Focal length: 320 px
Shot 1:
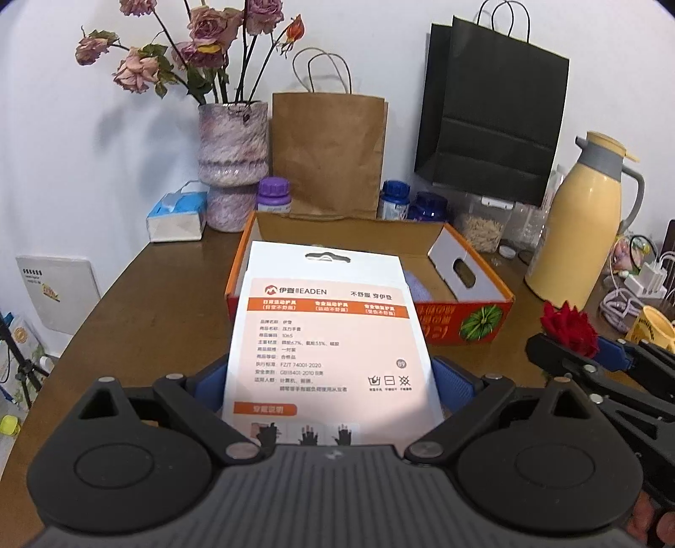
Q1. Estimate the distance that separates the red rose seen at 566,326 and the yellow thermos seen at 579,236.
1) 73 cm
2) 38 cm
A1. 2

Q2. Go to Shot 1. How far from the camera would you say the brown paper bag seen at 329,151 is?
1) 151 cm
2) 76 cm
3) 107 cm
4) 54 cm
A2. 4

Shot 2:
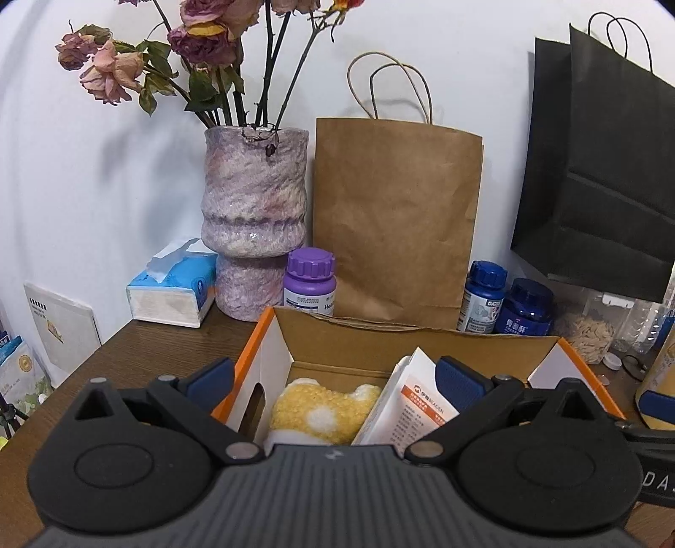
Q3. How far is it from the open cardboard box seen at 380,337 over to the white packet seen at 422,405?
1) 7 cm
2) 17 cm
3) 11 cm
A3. 3

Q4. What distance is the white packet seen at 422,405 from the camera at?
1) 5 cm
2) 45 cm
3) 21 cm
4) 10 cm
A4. 3

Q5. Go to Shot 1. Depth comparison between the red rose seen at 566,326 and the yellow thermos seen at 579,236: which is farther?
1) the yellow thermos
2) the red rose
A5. 1

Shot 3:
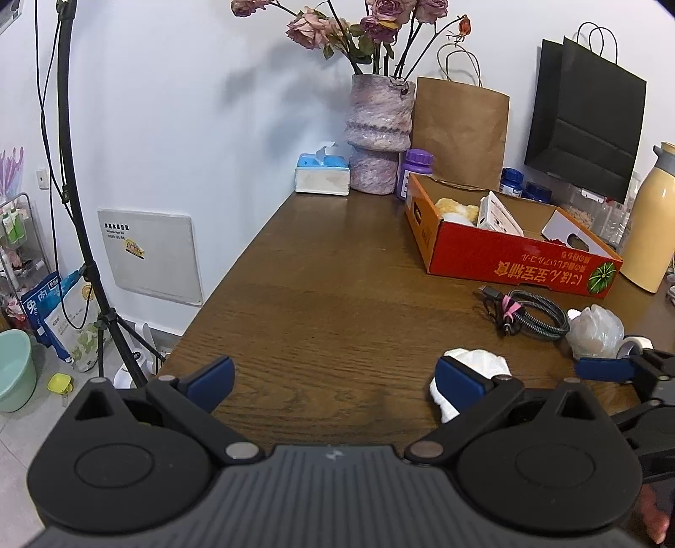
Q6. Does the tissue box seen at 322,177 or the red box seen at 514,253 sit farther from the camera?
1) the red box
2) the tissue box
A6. 2

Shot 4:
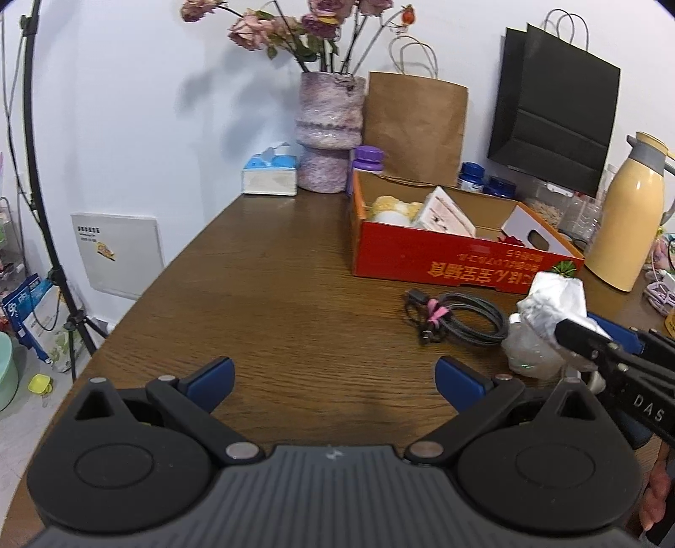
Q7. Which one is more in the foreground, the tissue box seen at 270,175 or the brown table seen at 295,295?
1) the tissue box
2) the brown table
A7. 2

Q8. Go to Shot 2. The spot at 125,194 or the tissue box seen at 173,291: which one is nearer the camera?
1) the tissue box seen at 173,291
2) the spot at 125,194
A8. 1

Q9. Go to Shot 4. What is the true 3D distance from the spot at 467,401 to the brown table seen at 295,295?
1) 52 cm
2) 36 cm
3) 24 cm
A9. 3

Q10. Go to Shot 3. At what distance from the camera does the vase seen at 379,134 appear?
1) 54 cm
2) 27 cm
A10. 1

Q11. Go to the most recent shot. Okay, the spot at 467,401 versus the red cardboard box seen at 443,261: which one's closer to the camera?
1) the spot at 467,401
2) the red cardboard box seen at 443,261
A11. 1

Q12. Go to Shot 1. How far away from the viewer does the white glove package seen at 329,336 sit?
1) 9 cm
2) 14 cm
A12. 2

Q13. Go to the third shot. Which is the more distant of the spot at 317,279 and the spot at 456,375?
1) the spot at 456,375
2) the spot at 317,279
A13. 2

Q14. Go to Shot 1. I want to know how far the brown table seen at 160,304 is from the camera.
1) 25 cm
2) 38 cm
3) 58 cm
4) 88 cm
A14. 2

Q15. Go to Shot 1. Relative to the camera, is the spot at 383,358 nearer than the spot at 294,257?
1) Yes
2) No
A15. 1

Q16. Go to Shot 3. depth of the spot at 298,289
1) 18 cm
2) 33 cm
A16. 2

